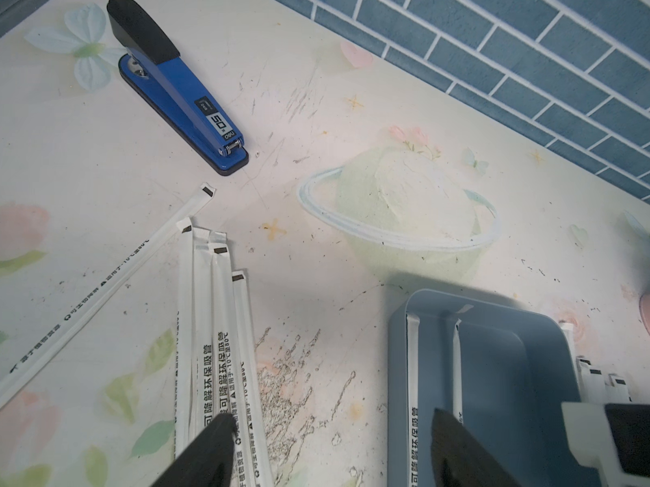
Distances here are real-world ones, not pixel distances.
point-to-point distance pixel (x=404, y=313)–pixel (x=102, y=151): 29.8 centimeters
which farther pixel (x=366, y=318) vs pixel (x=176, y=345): Pixel (x=366, y=318)
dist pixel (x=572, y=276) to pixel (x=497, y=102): 28.7 centimeters
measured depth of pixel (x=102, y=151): 25.4 centimeters
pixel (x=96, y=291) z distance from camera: 20.8 centimeters
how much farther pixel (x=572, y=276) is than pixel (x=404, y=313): 14.1 centimeters
